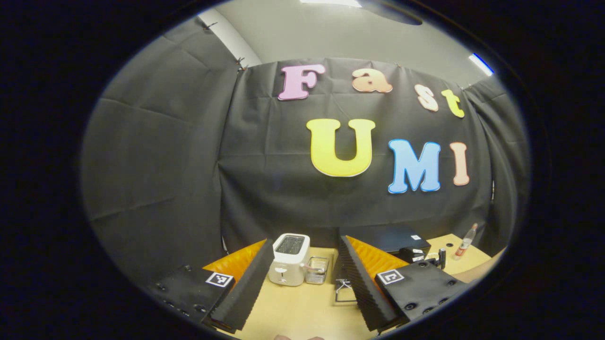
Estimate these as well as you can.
sensor-to-pixel [301, 276] distance (centimetres): 43.3
camera range gap pixel [188, 167] over pixel [366, 264] (centimetres): 45.4
depth reading for pixel [326, 165] (centimetres): 74.4
pixel [180, 128] range from camera (centimetres): 47.4
deeper of pixel [327, 271] and pixel [310, 204]: pixel [310, 204]
